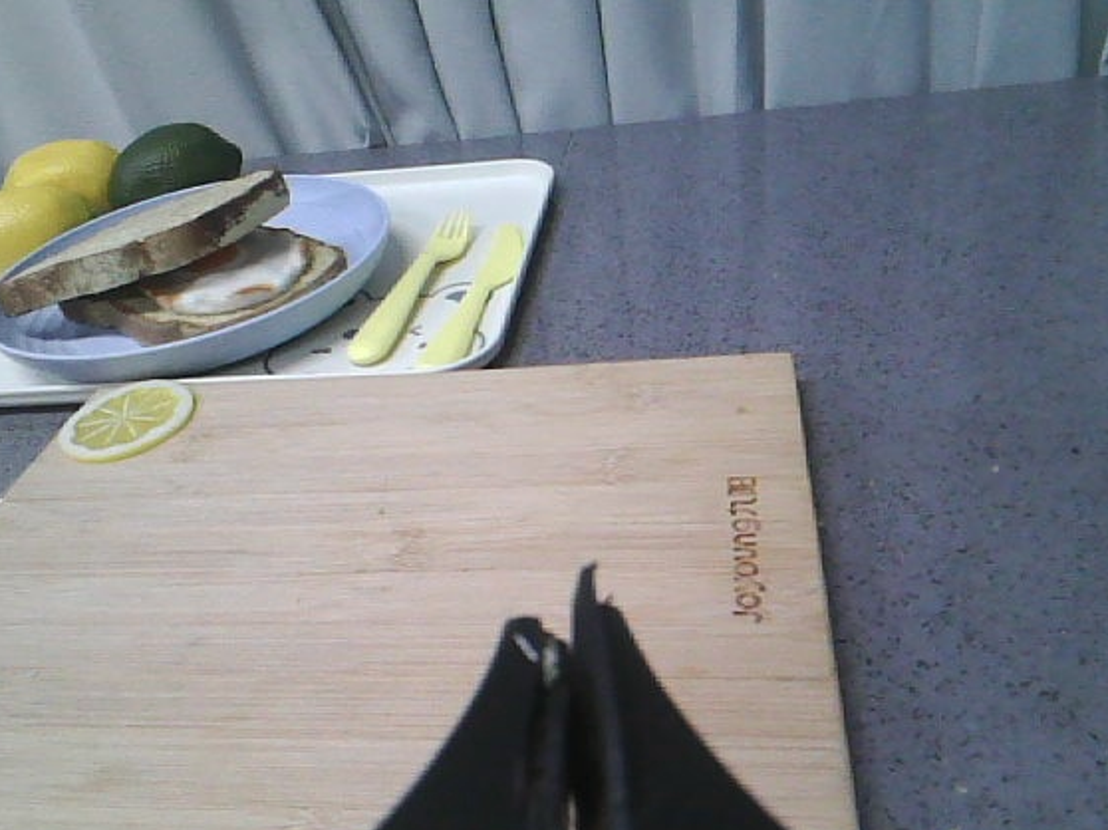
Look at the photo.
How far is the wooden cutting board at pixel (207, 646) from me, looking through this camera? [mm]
approximately 328 mm
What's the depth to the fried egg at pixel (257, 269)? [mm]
approximately 514 mm
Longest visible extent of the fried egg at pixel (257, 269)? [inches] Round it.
approximately 3 in
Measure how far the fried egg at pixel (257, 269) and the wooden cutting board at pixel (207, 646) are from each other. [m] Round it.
approximately 0.24 m
